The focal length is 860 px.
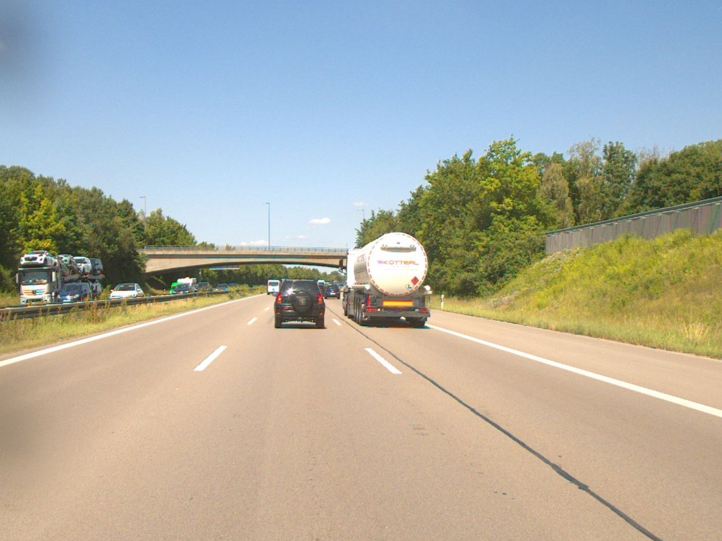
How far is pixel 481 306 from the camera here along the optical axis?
5623 cm

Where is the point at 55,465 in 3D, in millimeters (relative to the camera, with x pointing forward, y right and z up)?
(7013, -2544, -1551)

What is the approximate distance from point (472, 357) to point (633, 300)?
2087 cm

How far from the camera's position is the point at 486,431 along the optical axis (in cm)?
923

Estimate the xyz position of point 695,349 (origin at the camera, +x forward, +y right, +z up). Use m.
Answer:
(22.65, 8.60, -1.95)

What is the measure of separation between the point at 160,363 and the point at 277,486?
9.92m

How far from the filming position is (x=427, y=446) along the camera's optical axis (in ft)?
27.1

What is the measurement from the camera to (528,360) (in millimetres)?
18448

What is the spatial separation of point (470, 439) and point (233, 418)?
2690 mm

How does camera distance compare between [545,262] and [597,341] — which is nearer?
[597,341]

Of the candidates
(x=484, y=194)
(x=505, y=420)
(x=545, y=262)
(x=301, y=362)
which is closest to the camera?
(x=505, y=420)

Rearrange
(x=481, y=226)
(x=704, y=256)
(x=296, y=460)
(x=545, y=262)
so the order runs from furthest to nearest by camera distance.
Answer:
(x=481, y=226) > (x=545, y=262) > (x=704, y=256) > (x=296, y=460)

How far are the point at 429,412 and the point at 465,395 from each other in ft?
6.03

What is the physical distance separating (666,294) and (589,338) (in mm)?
9793

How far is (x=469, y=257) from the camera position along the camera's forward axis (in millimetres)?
69353

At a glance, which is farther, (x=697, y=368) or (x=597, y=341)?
(x=597, y=341)

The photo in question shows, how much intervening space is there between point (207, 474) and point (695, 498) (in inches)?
146

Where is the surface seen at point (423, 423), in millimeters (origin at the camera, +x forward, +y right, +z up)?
(9681, 701, -1636)

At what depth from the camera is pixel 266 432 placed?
8798 millimetres

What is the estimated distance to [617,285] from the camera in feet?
139

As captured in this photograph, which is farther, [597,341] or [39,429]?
[597,341]

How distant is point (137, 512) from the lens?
18.5 feet

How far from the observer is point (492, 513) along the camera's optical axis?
5901 mm
